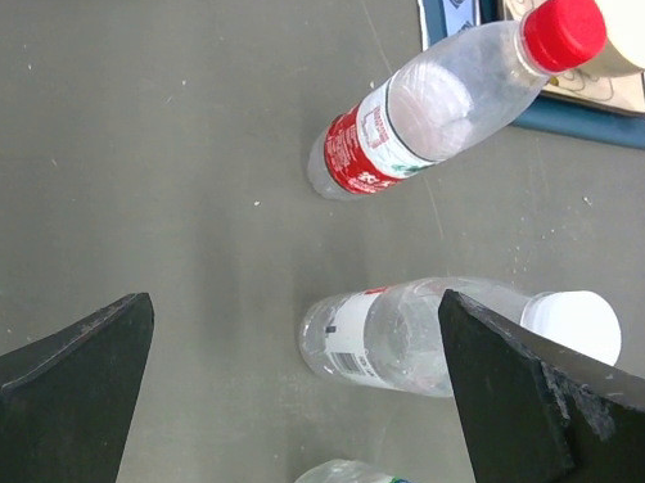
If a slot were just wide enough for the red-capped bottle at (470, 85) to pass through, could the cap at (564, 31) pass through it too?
yes
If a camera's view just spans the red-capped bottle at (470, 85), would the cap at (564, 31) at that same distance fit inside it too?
yes
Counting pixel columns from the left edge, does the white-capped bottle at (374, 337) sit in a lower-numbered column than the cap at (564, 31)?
yes
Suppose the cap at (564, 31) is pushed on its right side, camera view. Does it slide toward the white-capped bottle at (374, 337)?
yes
